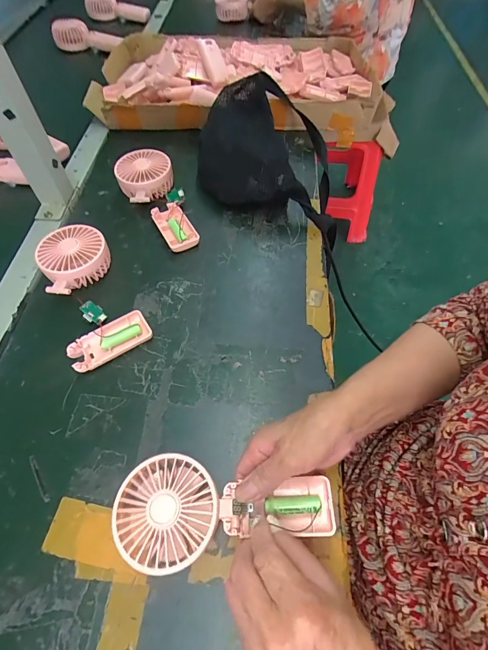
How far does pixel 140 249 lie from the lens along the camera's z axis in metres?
0.500

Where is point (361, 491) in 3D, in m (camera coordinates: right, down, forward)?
(0.131, 0.186, 0.380)

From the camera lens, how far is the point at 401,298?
1.397m

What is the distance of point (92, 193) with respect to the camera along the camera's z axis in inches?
22.67

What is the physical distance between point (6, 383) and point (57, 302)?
0.370 feet

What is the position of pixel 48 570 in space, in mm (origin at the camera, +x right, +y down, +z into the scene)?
(-171, 215, 297)

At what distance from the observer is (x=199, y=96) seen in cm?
62.1

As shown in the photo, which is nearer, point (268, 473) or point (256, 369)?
point (268, 473)

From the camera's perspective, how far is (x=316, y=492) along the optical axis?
0.305 m

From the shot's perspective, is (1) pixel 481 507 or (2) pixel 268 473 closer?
(1) pixel 481 507

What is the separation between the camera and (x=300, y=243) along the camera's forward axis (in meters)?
0.499

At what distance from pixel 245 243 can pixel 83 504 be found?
0.376 meters

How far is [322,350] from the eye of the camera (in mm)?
403

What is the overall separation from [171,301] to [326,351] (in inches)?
8.21

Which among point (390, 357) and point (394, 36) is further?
point (394, 36)

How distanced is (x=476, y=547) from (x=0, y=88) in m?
0.632

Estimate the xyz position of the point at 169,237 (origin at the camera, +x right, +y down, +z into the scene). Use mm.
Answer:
(-110, -129, 499)

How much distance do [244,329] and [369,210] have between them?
52.18 inches

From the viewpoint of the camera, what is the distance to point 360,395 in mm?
296

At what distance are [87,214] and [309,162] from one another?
38.8 cm

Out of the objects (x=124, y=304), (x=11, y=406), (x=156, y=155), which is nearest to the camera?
(x=11, y=406)

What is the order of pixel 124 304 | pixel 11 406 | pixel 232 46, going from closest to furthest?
pixel 11 406 → pixel 124 304 → pixel 232 46

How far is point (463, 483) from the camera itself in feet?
0.774
